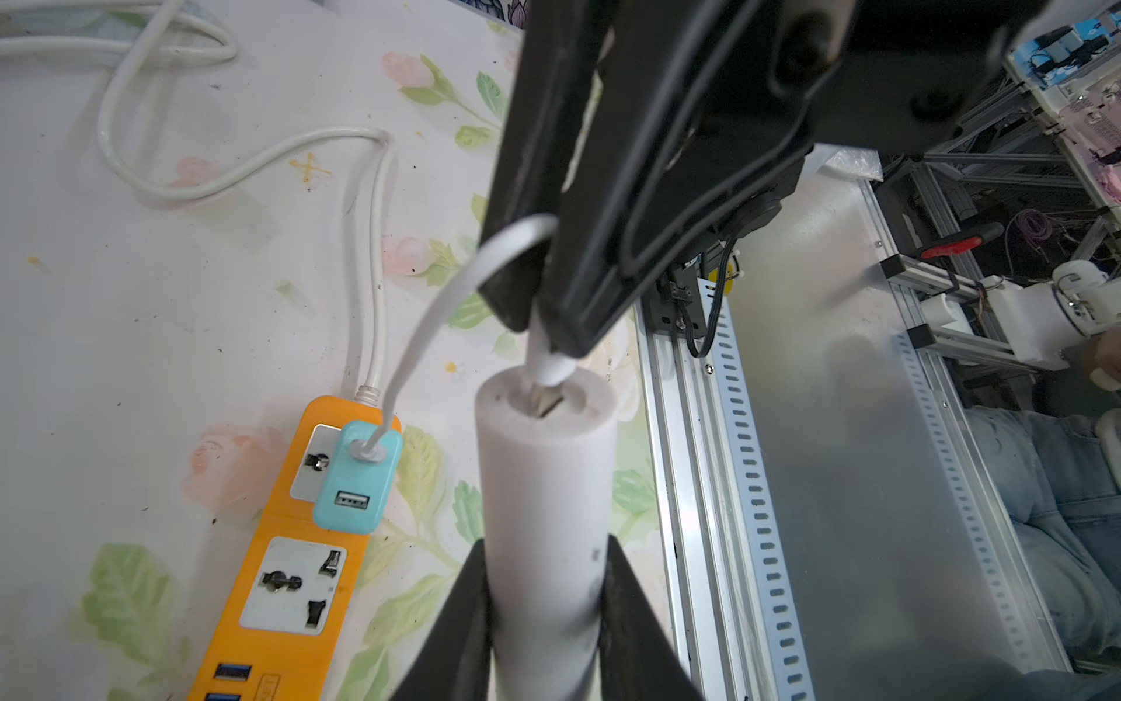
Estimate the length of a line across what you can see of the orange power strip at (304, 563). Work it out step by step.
Actual span ≈ 5.1 cm
Edges: (251, 542), (355, 584)
Apparent span = √((355 − 251)² + (584 − 542)²) = 112 px
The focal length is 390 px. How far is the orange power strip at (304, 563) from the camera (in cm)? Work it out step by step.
Depth = focal length × actual span / apparent span = 390 × 5.1 / 112 = 17.8 cm
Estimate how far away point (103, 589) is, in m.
0.180
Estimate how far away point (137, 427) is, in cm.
20.4
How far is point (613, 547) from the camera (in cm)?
8.8
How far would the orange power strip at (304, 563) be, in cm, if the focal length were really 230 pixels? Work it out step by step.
Depth = focal length × actual span / apparent span = 230 × 5.1 / 112 = 10.5 cm
